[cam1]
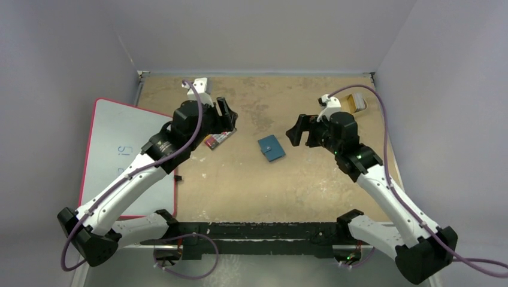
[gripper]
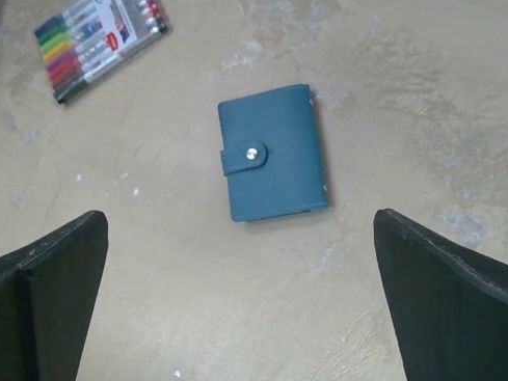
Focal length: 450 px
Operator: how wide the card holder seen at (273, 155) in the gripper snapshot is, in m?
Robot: 0.080
